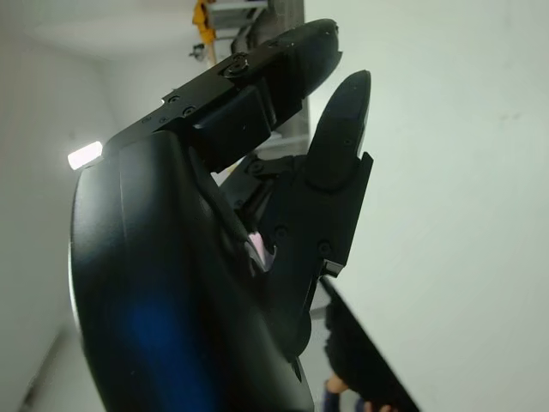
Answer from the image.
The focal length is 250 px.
Q1. How far away from the viewer does the surface at column 498, row 57 sit? (in centimeters) Round it.
A1. 22 centimetres

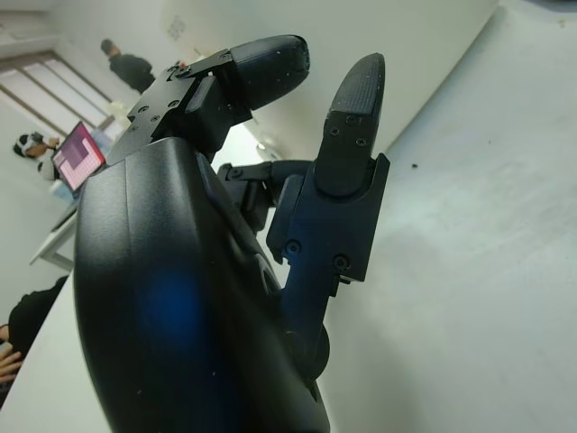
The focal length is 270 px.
Q2. How far away from the viewer does the surface at column 547, row 335 sit? (in centimeters) Round it.
A2. 7 centimetres

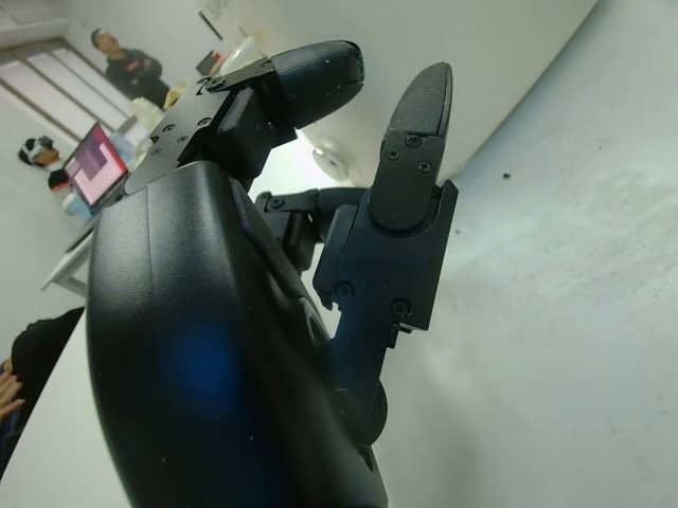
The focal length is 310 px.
Q3. How far away from the viewer does the surface at column 663, row 253 sit? (in centimeters) Round it.
A3. 8 centimetres

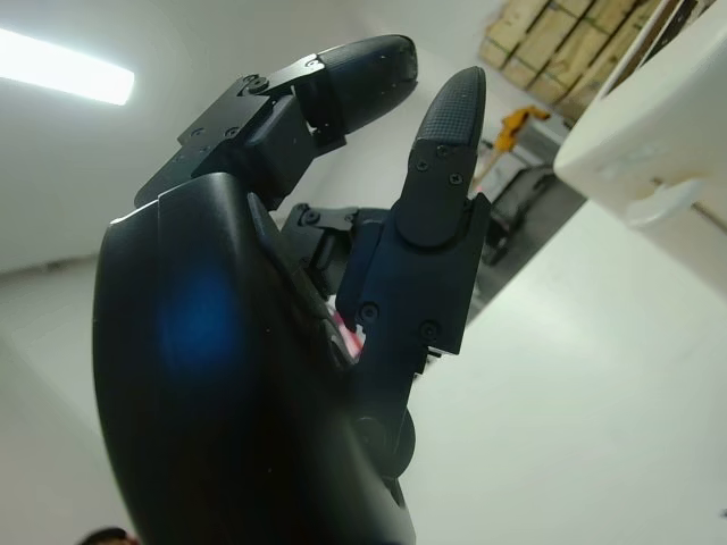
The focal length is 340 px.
Q4. How far away from the viewer does the surface at column 685, row 168 sit? (in centimeters) Round it.
A4. 14 centimetres

